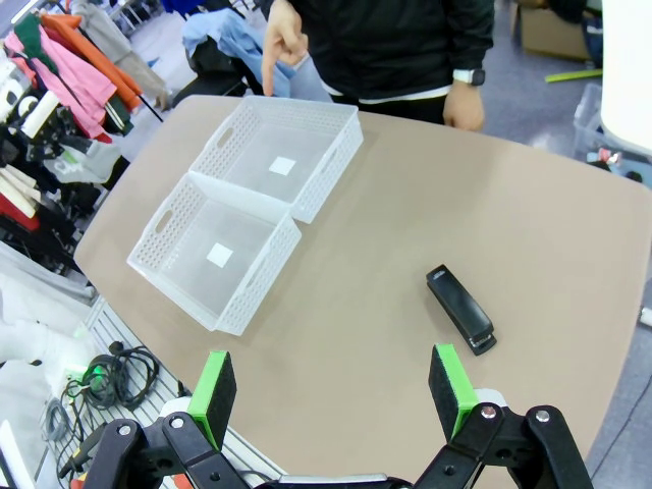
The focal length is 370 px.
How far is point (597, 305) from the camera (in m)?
0.381
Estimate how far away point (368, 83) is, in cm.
70.6
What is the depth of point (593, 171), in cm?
45.4
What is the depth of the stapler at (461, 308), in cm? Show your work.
Real size: about 3.4 cm
Opposite edges: (449, 317), (474, 300)
Size in pixels = sqrt((474 - 449)^2 + (317 - 300)^2) = 30 px
Depth = focal length * real size / size in pixels = 370 * 3.4 / 30 = 41.9 cm
